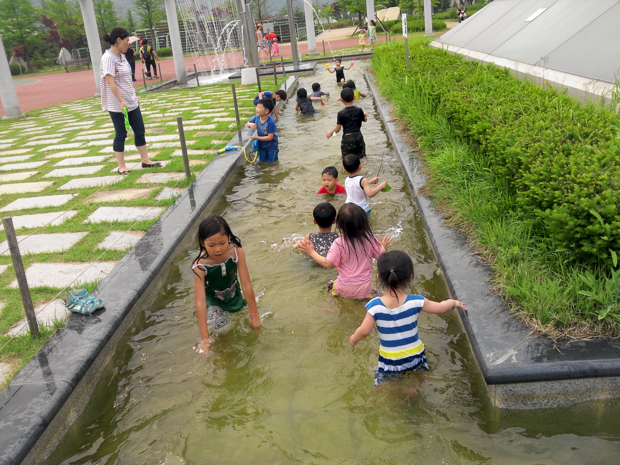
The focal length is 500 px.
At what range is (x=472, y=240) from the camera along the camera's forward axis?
14.8ft

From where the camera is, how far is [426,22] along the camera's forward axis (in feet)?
103

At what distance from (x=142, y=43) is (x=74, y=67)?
21.0m

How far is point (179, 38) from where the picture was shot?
20078 mm

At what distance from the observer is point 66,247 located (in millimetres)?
5324

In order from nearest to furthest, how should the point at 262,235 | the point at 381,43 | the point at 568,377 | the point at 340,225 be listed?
1. the point at 568,377
2. the point at 340,225
3. the point at 262,235
4. the point at 381,43

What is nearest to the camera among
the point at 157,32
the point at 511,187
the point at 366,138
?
the point at 511,187

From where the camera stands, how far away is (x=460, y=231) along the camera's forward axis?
15.6 ft

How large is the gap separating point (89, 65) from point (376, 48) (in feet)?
94.0

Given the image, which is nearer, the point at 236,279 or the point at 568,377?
the point at 568,377

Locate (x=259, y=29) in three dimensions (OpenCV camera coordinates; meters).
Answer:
(-3.36, -13.48, 32.91)

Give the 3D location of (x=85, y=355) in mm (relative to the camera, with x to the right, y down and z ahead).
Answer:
(-1573, 860, 3475)

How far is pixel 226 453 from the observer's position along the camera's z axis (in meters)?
2.87

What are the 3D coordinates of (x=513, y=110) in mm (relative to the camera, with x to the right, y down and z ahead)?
(2306, -1378, 5609)

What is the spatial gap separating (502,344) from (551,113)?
3149 millimetres

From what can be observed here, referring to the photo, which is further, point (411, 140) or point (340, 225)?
point (411, 140)

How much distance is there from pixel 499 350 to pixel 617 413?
715 mm

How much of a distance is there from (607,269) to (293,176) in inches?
201

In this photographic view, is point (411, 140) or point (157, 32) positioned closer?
point (411, 140)

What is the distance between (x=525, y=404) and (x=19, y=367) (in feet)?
10.9

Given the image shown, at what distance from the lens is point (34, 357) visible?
3463 mm

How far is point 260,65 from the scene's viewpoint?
986 inches

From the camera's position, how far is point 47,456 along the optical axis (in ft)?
9.64
